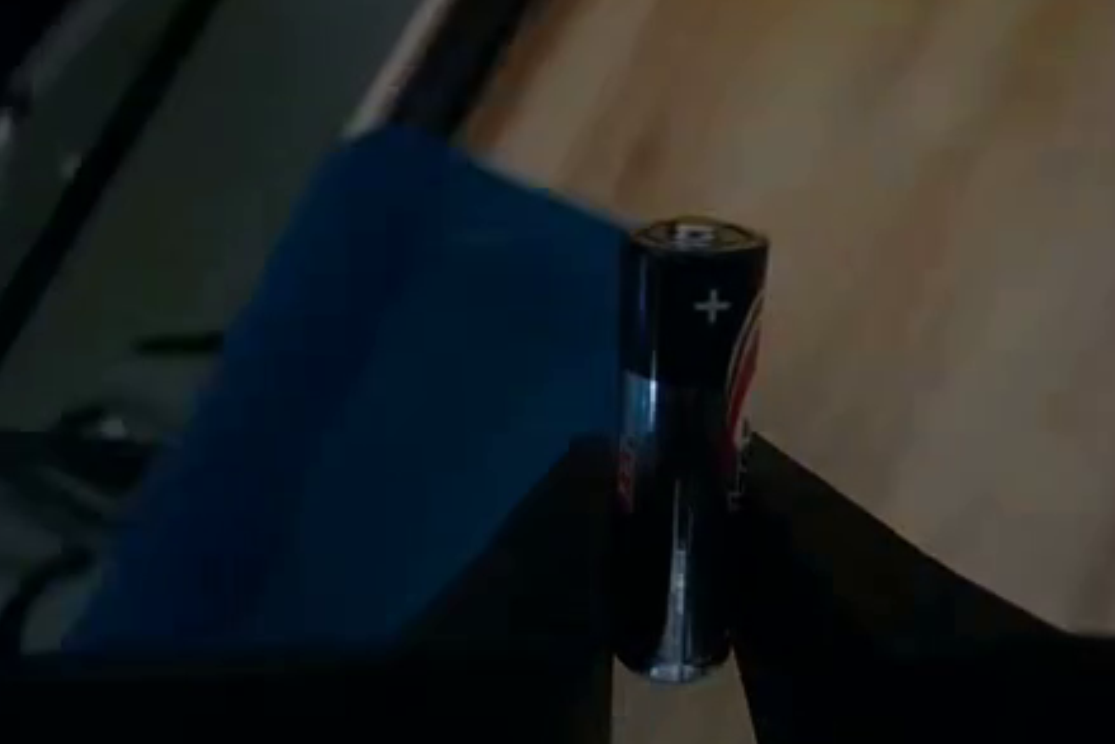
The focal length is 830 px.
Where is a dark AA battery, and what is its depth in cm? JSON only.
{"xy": [694, 257], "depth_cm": 7.3}
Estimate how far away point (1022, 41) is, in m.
0.256
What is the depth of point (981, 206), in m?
0.248
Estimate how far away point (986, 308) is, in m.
0.241
